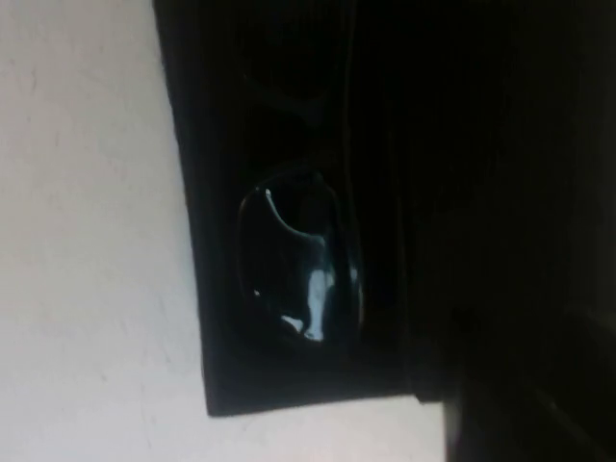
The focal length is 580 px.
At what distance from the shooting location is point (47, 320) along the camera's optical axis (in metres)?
0.205

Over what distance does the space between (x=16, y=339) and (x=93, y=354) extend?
0.027 meters

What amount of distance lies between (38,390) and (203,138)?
0.111 m

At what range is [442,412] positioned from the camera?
22.3 centimetres

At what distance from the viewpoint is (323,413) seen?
0.722ft

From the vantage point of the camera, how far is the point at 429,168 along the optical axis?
167mm

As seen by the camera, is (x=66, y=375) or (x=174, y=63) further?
(x=66, y=375)

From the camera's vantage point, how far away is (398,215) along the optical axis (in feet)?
0.557

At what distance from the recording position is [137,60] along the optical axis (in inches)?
7.44

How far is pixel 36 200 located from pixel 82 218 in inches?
0.63

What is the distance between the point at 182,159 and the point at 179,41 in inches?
1.47

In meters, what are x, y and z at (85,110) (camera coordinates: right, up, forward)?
(-0.070, 0.042, 0.191)

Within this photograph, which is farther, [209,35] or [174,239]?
[174,239]

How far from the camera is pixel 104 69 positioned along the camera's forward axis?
7.45 inches

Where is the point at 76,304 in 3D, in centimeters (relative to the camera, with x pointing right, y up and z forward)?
(-7.8, -2.4, 20.5)

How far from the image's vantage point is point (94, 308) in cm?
20.5

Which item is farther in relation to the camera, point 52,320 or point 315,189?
point 52,320
